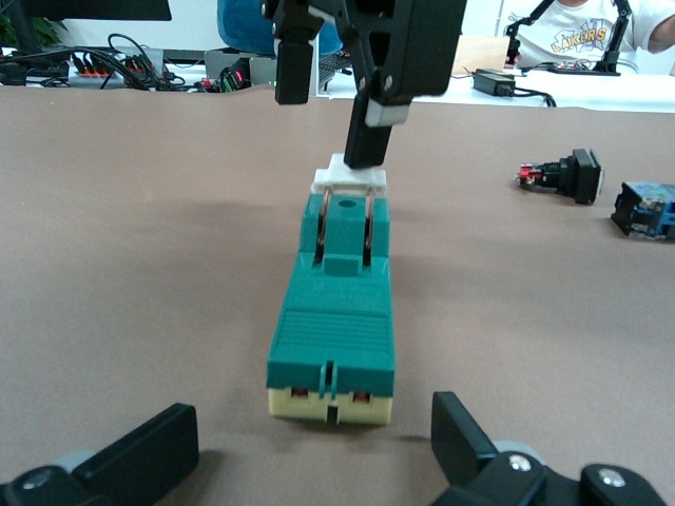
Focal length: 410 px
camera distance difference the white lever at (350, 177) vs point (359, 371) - 0.09 meters.
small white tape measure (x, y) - Not in view.
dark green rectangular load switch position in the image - (335, 317)
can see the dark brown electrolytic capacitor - No.
